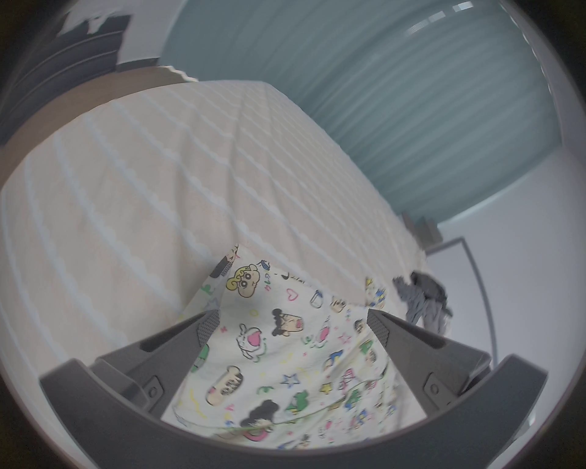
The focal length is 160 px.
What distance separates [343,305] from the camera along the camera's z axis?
1.042 feet

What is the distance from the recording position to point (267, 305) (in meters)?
0.214

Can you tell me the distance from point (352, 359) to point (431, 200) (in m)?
1.710

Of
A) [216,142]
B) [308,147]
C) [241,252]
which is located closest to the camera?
[241,252]

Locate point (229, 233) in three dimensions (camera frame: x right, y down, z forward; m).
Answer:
(-0.098, -0.002, 0.234)

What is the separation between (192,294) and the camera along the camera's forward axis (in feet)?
0.542

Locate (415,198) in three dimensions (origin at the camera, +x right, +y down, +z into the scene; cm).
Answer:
(121.0, -35.4, 129.1)

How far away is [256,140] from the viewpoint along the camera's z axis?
0.389 meters

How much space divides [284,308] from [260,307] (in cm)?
4.3

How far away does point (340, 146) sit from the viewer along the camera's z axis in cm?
116.4

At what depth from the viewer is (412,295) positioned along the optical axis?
58.1 cm

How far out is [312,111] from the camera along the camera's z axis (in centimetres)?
101.0

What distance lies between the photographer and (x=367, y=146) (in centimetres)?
109.5

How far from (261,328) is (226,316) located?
0.053m

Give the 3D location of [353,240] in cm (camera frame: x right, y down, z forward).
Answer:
(18.9, 1.9, 47.6)

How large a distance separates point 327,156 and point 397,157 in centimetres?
85.0

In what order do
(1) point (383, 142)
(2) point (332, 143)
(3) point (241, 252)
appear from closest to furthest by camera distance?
(3) point (241, 252)
(2) point (332, 143)
(1) point (383, 142)

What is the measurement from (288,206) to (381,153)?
3.968 feet

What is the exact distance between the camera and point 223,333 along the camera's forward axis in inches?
6.28

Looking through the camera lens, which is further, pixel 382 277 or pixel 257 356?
pixel 382 277

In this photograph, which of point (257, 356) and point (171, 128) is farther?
point (171, 128)

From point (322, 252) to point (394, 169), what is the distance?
129.4 centimetres

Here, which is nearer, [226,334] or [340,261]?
[226,334]
